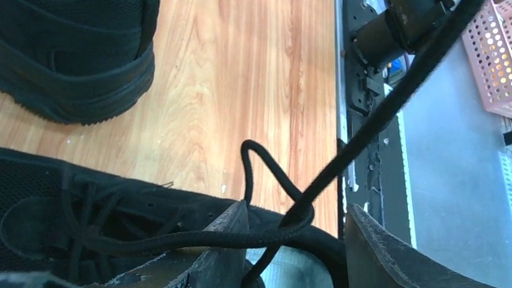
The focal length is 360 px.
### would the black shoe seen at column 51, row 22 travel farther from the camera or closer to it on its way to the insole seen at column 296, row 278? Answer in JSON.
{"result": "farther"}

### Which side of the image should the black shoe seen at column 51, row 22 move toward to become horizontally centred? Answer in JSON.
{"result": "right"}

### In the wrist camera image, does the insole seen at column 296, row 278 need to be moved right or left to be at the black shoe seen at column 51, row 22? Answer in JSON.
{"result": "left"}

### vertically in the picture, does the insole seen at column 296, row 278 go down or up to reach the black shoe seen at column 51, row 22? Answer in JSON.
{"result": "up"}

